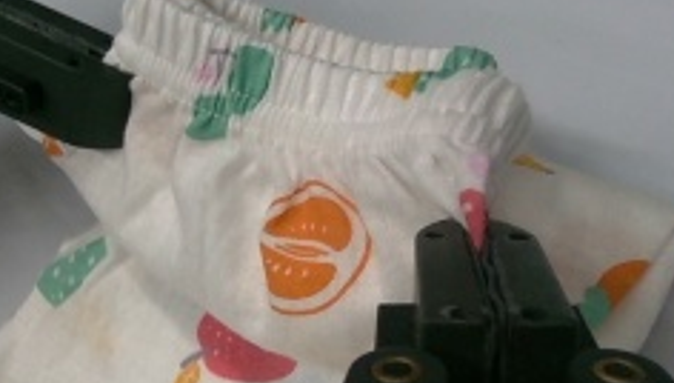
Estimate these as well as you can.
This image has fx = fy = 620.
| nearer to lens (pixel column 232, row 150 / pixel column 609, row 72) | pixel column 232, row 150 |
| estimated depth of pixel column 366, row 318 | 99 millimetres |
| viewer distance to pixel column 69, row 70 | 155 millimetres |
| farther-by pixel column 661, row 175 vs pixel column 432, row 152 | 37 millimetres |
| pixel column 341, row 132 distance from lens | 122 millimetres |
